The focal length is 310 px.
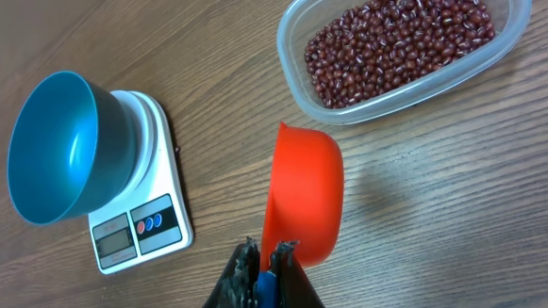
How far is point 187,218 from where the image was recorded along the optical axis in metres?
0.342

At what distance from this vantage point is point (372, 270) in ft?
0.850

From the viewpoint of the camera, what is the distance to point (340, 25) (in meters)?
0.260

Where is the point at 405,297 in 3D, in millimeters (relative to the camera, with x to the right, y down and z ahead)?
(105, 114, 245)

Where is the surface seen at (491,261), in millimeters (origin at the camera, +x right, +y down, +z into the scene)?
(159, 79, 224)

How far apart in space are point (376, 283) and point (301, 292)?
0.222 metres

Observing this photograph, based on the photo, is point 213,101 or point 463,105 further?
point 213,101

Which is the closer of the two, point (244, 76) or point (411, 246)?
point (411, 246)

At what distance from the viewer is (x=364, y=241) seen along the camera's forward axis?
0.265 metres

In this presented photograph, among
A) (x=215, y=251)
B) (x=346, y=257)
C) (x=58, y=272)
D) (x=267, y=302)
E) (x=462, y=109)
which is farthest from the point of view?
(x=58, y=272)

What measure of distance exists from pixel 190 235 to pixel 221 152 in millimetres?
99

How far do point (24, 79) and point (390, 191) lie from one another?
69.5 cm

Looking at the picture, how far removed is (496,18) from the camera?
20.7 cm

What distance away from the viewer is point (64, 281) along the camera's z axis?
0.439 m

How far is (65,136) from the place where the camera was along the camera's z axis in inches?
15.61

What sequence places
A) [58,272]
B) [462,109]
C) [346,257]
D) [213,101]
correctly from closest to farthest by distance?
[462,109] → [346,257] → [213,101] → [58,272]

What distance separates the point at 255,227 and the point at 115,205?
190mm

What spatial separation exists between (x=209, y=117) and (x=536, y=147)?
305mm

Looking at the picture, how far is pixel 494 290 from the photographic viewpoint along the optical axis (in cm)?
22.0

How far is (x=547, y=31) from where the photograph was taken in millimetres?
228

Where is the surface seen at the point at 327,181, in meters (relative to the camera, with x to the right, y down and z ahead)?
(0.021, 0.011, 0.119)

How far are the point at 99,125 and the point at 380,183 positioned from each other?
0.270 meters

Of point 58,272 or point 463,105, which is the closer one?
point 463,105
